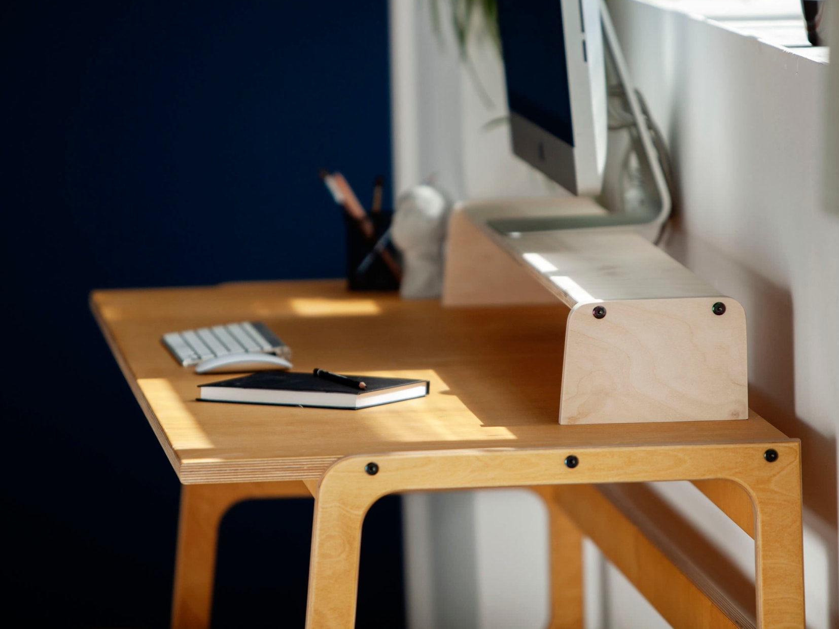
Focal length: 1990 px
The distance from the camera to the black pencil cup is three hundred seven centimetres.
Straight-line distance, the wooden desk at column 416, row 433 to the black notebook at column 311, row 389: eighteen centimetres.
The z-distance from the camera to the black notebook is two hundred twenty-four centimetres.
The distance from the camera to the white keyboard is two hundred fifty-five centimetres.
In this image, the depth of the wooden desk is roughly two hundred twelve centimetres.
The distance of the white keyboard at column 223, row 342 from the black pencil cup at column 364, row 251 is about fifty-five centimetres.
